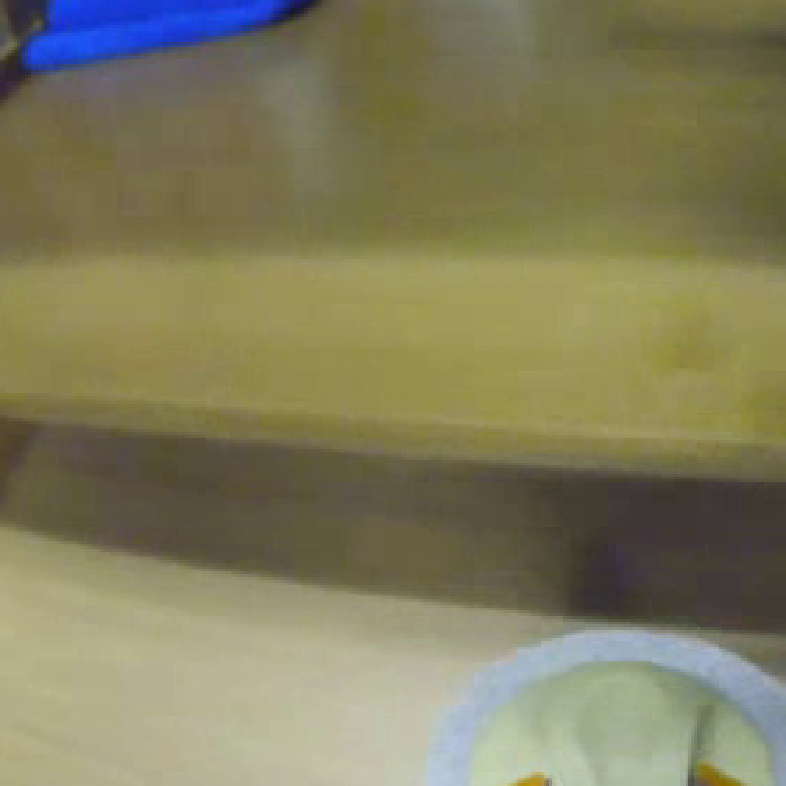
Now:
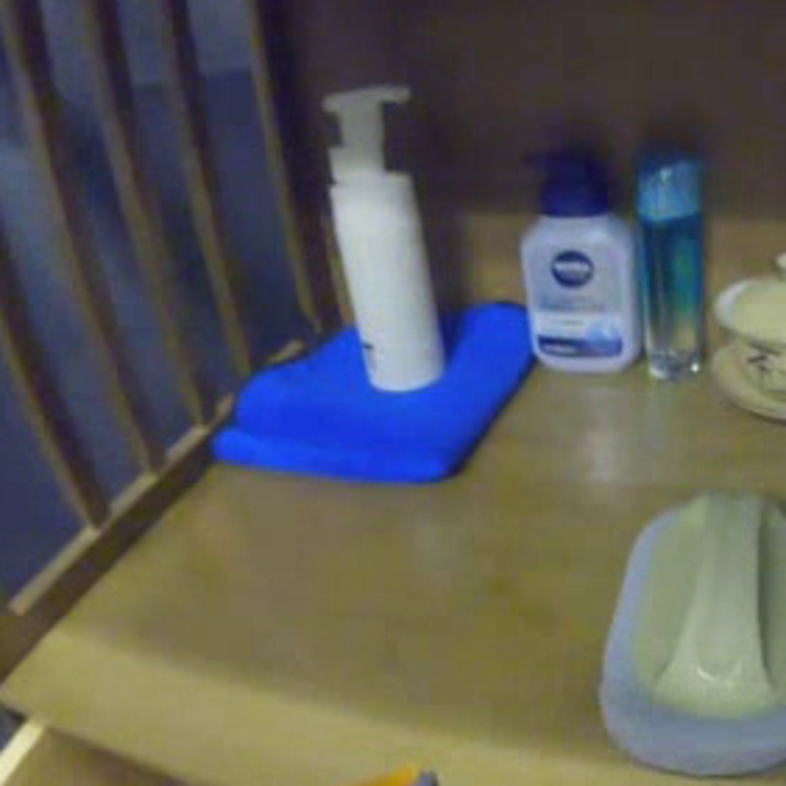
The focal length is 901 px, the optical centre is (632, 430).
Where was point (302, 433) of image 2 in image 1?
[122, 14]
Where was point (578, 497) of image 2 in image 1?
[456, 18]
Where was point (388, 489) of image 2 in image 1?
[226, 44]
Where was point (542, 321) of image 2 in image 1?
out of view
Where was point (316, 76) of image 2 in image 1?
out of view
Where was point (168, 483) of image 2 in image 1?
out of view
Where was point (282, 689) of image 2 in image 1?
[70, 259]
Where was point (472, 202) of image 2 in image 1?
out of view
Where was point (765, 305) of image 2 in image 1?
out of view
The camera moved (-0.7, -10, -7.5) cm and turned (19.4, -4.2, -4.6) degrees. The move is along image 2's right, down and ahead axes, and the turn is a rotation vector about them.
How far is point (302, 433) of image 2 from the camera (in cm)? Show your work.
In image 1: (122, 14)
Lens distortion: too large to triangulate
Depth by eye ≈ 42.1 cm
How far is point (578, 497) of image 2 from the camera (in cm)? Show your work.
In image 1: (456, 18)
Lens distortion: too large to triangulate
Depth by eye ≈ 39.3 cm
